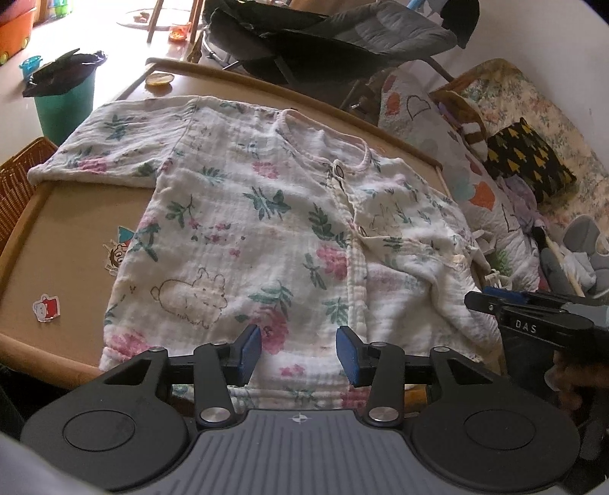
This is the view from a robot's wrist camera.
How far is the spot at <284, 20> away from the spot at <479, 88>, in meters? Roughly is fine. about 1.04 m
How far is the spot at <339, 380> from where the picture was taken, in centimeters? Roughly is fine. about 16 cm
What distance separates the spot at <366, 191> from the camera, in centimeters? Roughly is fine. about 27 cm
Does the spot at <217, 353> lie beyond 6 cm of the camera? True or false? true
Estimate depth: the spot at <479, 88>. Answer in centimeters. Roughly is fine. about 107 cm
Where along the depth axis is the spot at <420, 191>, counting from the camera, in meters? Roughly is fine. about 0.34 m
